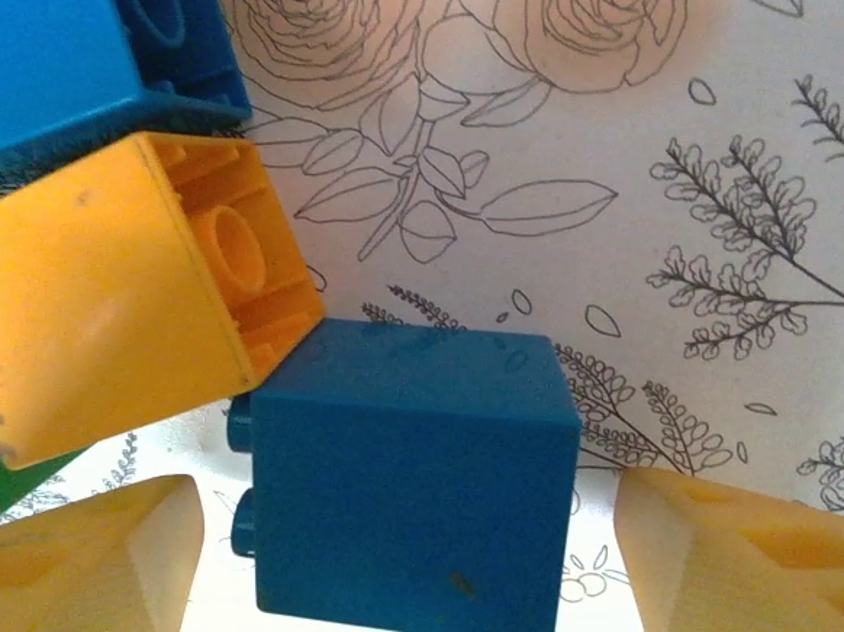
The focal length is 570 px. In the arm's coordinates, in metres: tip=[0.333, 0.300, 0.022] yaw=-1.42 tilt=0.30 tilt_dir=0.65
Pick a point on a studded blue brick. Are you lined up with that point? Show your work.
Studded blue brick: at (406, 505)
Where the gripper would land: (410, 499)
Error right in the image ≈ 0.003 m
Error up in the image ≈ 0.013 m
Image right, in the arm's axes = (cos(yaw), sin(yaw)) = (cos(-1.42), sin(-1.42)) = (0.150, -0.989)
Image up, in the arm's axes = (-sin(yaw), cos(yaw)) = (0.989, 0.150)
Move = error right × image right + error up × image up = 0.003 × (0.150, -0.989) + 0.013 × (0.989, 0.150) = (0.013, -0.001) m
Goal = tip + move = (0.333, 0.300) + (0.013, -0.001) = (0.346, 0.299) m
Distance to move = √(0.013² + (-0.001)²) = 0.013 m
Lined up (within 0.02 m)? 0.013 < 0.02, so yes
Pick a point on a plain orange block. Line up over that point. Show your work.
Plain orange block: at (129, 292)
Where the gripper would land: (410, 499)
Error right in the image ≈ -0.029 m
Error up in the image ≈ 0.039 m
Image right, in the arm's axes = (cos(yaw), sin(yaw)) = (cos(-1.42), sin(-1.42)) = (0.150, -0.989)
Image up, in the arm's axes = (-sin(yaw), cos(yaw)) = (0.989, 0.150)
Move = error right × image right + error up × image up = -0.029 × (0.150, -0.989) + 0.039 × (0.989, 0.150) = (0.034, 0.035) m
Goal = tip + move = (0.333, 0.300) + (0.034, 0.035) = (0.367, 0.335) m
Distance to move = √(0.034² + 0.035²) = 0.049 m
Lined up to begin with (within 0.02 m)? 0.049 ≥ 0.02, so no
